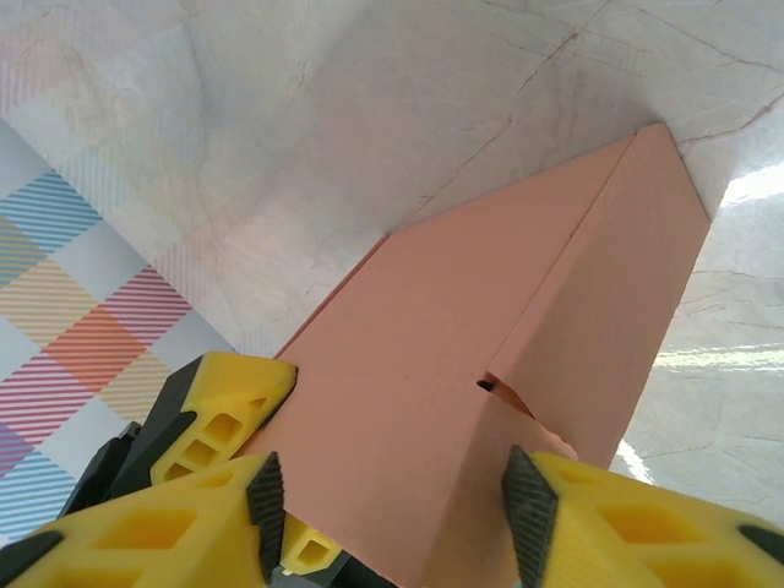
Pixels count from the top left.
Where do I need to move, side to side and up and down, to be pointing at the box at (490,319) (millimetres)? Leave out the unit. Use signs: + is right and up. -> 25, 14
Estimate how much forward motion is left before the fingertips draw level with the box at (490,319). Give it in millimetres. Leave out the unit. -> 39
